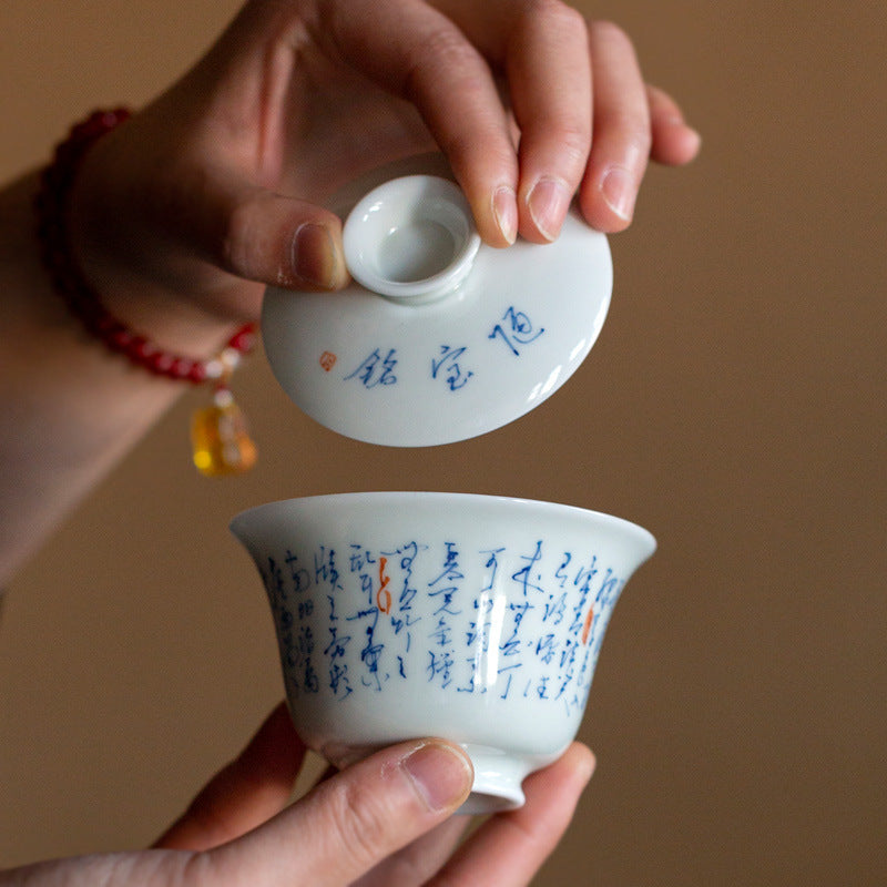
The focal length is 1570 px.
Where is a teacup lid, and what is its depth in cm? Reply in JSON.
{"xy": [438, 322], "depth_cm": 34.7}
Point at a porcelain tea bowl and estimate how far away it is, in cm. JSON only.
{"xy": [440, 622], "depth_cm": 33.3}
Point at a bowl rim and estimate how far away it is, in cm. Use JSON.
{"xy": [452, 500], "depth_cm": 32.6}
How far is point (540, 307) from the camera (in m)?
0.346
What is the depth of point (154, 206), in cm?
41.5
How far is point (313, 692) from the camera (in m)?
0.347
